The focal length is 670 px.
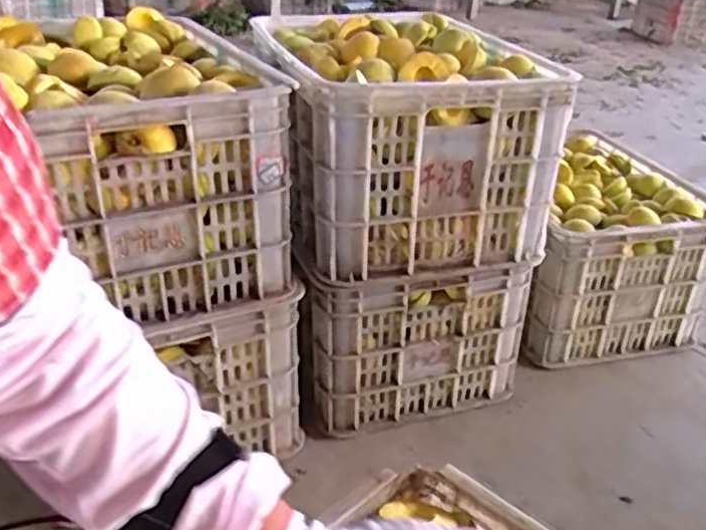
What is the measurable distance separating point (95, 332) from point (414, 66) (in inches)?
25.37

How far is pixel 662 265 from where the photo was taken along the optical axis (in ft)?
3.725

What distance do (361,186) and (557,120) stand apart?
0.886 feet

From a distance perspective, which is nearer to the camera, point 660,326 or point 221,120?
point 221,120

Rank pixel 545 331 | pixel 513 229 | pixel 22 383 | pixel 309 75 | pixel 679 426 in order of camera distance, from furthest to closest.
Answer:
pixel 545 331 > pixel 679 426 > pixel 513 229 > pixel 309 75 > pixel 22 383

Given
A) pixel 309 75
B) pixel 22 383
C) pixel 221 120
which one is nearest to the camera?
pixel 22 383

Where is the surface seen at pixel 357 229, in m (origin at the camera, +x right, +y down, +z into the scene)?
(0.006, -0.046, 0.866)

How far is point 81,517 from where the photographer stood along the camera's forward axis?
1.169 feet

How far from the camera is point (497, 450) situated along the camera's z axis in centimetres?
103.3

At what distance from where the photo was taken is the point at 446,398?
1.081 meters

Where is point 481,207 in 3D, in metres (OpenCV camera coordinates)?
(0.175, -0.078, 0.907)

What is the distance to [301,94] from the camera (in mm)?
851

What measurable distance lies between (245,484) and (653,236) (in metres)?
0.932

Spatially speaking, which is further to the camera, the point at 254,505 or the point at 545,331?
the point at 545,331

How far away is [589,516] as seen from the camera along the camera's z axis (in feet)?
3.005

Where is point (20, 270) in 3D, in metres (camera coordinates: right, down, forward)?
(-0.137, 0.002, 0.285)

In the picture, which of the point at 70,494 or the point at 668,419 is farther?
the point at 668,419

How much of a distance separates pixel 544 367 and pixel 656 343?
22.1cm

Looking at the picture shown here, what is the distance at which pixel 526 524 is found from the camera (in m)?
0.559

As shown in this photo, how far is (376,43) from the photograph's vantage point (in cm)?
99.9

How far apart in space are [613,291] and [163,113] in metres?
0.802

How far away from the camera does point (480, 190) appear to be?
89.7cm

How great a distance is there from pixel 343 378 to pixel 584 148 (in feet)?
2.619
